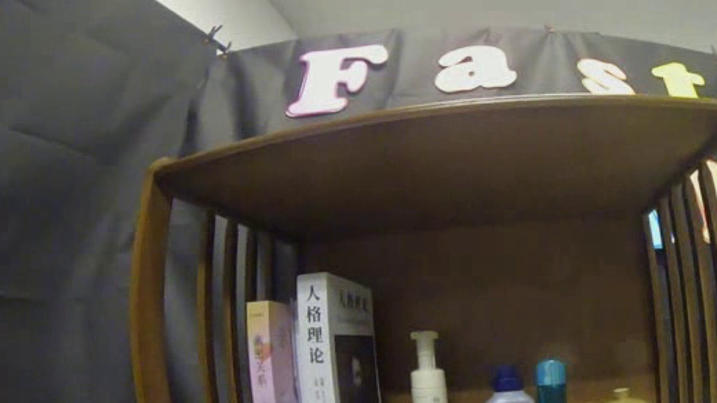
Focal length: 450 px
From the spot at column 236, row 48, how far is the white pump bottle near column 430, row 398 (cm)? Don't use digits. one hundred eighty-one centimetres
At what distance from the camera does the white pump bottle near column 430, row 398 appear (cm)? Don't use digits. forty-eight centimetres
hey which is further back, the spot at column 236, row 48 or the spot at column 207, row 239 the spot at column 236, row 48
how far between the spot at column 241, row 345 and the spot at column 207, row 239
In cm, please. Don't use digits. fifteen centimetres
